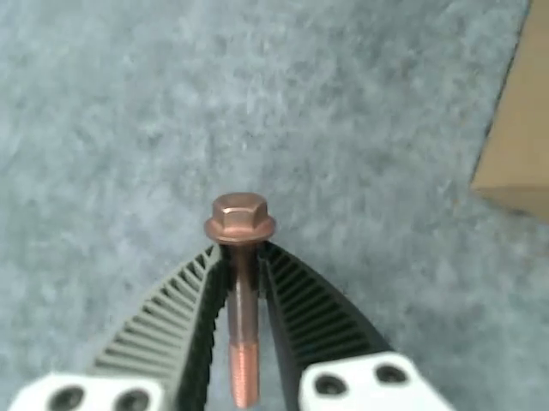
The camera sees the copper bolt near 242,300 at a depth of 12 cm.
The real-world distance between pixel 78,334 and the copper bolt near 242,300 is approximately 7 cm.
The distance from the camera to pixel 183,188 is 15 cm.
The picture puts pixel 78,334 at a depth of 14 cm.
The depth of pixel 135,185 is 14 cm.
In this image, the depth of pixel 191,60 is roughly 15 cm.
